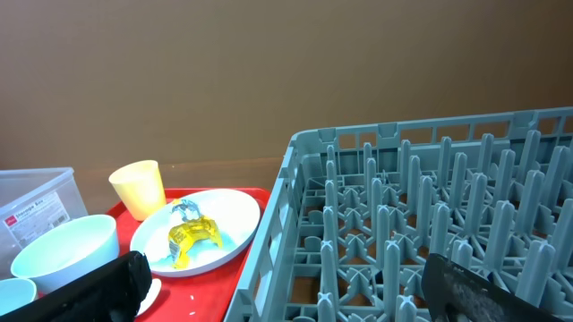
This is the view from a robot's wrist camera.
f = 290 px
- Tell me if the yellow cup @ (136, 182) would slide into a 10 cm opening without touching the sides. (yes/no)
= yes
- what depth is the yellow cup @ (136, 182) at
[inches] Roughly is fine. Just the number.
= 17
